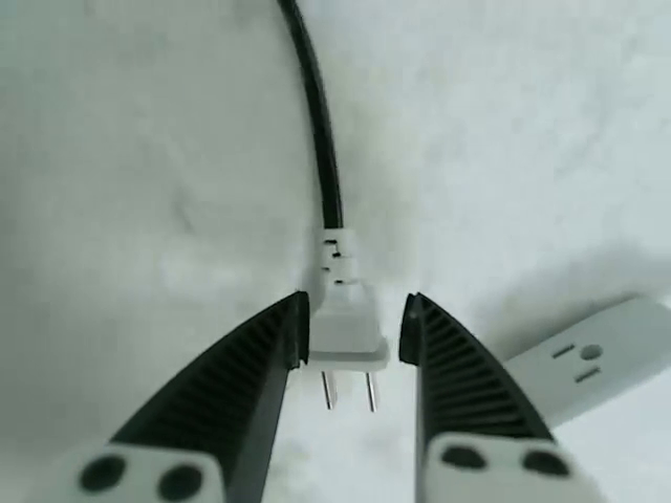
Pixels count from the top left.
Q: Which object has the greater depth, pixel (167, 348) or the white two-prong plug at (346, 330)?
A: I'd go with pixel (167, 348).
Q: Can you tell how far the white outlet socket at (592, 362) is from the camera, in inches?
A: I'd estimate 4.8in.
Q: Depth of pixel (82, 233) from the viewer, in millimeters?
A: It's roughly 133mm from the lens.
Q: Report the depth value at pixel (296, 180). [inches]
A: 5.0in from the camera.
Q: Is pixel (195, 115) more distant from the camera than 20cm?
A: No
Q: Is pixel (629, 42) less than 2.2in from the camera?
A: No
